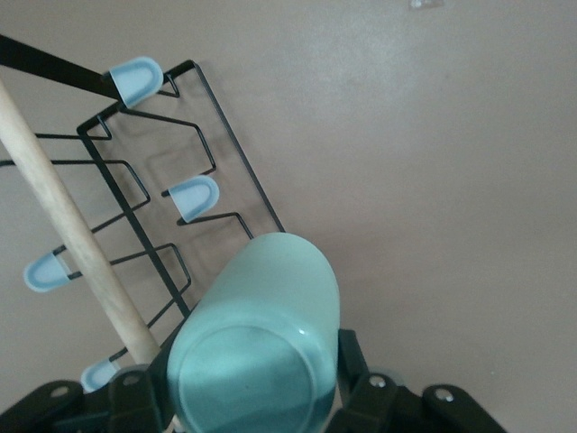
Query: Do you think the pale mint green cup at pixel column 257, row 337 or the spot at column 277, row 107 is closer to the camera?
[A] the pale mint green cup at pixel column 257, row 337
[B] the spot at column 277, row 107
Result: A
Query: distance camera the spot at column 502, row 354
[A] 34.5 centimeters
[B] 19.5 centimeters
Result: A
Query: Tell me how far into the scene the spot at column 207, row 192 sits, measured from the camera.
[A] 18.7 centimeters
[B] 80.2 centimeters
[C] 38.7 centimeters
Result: A
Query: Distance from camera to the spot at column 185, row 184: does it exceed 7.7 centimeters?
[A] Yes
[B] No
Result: A
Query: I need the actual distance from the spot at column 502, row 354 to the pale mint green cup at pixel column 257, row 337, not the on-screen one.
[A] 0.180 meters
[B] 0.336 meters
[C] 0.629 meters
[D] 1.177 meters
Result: B
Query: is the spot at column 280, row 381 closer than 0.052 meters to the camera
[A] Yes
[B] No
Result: B
